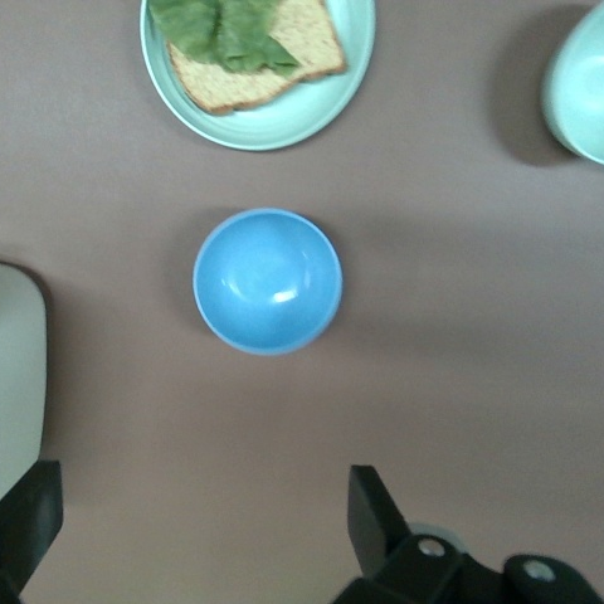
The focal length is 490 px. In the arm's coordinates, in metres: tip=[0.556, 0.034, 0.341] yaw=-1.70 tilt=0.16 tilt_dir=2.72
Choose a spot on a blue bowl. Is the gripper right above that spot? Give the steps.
Blue bowl: pixel (267, 271)
Where the gripper would land: (241, 289)
Gap right in the picture ~ 0.026 m
Gap up in the picture ~ 0.017 m
Picture right, in the arm's axes = (cos(yaw), sin(yaw)) = (cos(-1.70), sin(-1.70)) = (-0.129, -0.992)
Picture up, in the arm's axes = (-sin(yaw), cos(yaw)) = (0.992, -0.129)
Move = gap right * picture right + gap up * picture up = 0.026 * (-0.129, -0.992) + 0.017 * (0.992, -0.129) = (0.014, -0.028) m
New position = tip + move = (0.556, 0.034) + (0.014, -0.028) = (0.570, 0.006) m
Length of the move = sqrt(0.014**2 + (-0.028)**2) = 0.031 m
Lined up (within 0.02 m)? 0.031 >= 0.02, so no
